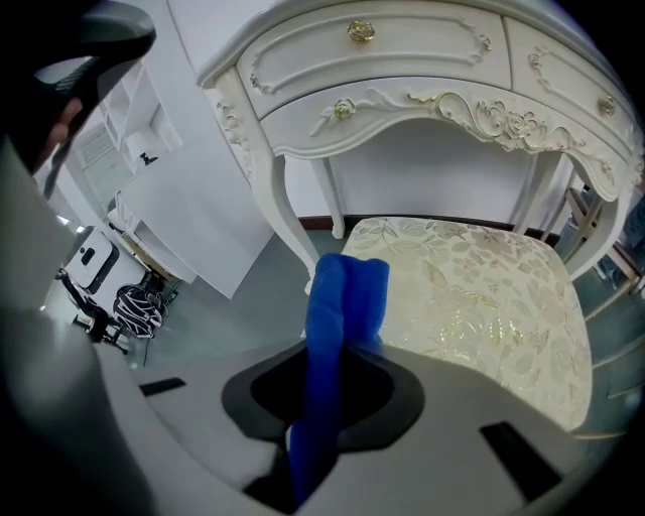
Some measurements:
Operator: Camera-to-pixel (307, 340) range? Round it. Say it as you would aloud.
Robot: Nine centimetres
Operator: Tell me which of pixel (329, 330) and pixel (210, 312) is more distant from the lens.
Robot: Pixel (210, 312)
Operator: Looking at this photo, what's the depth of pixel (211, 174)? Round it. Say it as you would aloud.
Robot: Sixty centimetres
